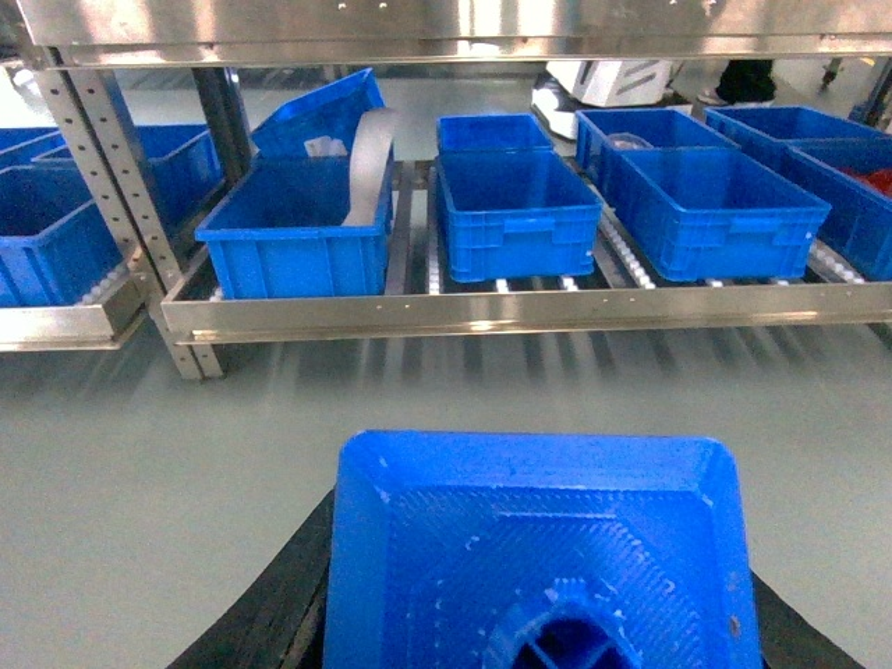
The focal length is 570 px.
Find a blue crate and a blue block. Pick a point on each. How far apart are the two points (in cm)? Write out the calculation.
Blue crate: pixel (491, 551), depth ≈ 6.2 cm
Blue block: pixel (673, 212), depth ≈ 116.2 cm
Gap across the image ≈ 53.4 cm
Depth gap = 116.2 - 6.2 = 110.0 cm
Total distance = √(gap across the image² + depth gap²) = √(53.4² + 110.0²) = 122.3 cm
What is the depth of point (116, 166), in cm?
105.6
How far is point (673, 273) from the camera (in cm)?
121.2
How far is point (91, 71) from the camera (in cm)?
94.5
